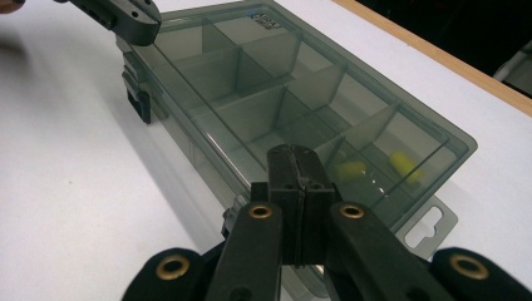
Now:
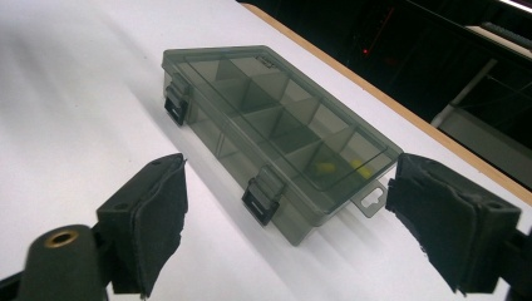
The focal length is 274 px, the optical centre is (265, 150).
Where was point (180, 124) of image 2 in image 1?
[147, 122]
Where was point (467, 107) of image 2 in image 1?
out of view
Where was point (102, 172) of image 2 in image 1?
[26, 205]
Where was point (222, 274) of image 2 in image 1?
out of view
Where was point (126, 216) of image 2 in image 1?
on the gripper
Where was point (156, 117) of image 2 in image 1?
[117, 113]
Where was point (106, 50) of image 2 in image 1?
[67, 28]
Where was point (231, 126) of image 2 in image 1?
[196, 127]
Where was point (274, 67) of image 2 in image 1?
[280, 26]
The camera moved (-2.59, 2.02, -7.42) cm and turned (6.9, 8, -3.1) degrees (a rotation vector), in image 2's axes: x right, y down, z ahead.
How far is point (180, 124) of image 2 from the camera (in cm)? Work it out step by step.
Match in image 1: (147, 122)
Lens distortion: small
Without the rotation = (147, 122) rotated by (-6.9, -8, 3.1) degrees = (100, 146)
Shift in x = 100 − 180 = -80 px
Pixels from centre = 100 − 265 = -165 px
Depth = (focal length × move right − pixels from centre × move ahead) / shift = (274 × (-2.59) − (-165) × (-7.42)) / (-80) = (-709.66 − 1224.3) / (-80) = -1933.96 / (-80) = 24.2 cm
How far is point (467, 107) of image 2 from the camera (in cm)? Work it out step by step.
Match in image 1: out of view, so can't triangulate
Depth by eye ≈ 146.6 cm
